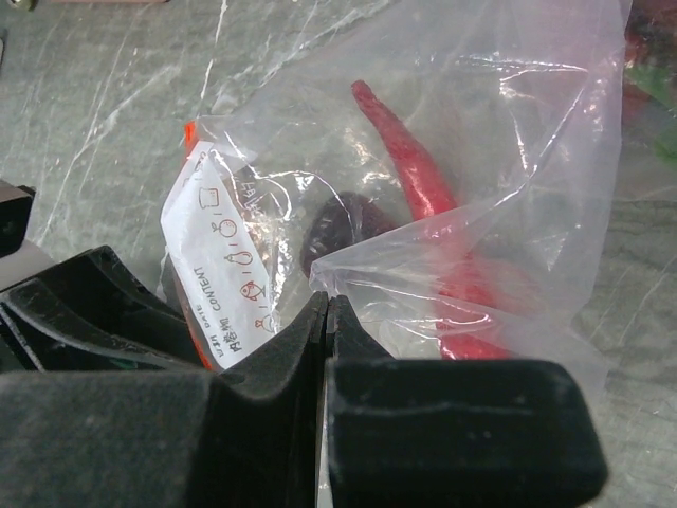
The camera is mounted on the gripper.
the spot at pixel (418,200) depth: 8 inches
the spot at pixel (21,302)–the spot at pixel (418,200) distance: 8 inches
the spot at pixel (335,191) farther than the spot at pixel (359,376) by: 7 inches
